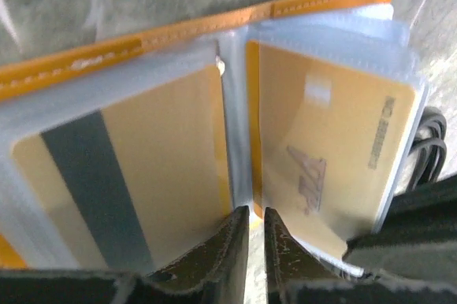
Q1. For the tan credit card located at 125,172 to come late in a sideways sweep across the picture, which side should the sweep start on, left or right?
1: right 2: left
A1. 1

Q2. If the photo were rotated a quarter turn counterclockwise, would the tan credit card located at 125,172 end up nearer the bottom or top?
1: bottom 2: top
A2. 1

